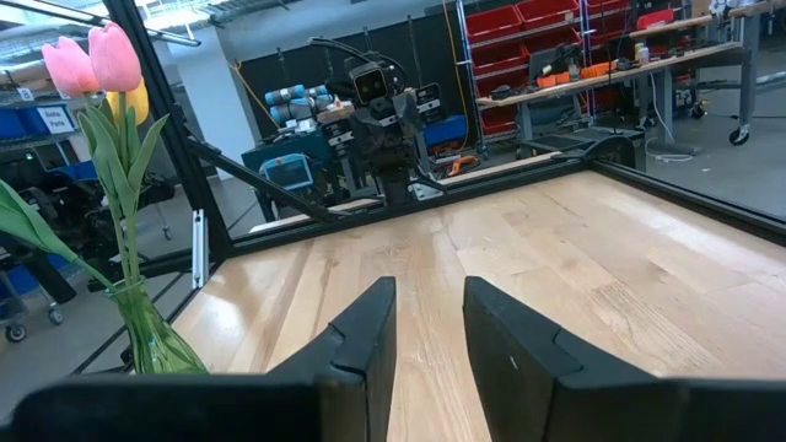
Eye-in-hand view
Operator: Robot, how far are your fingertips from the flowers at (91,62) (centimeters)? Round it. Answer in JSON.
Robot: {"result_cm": 34}
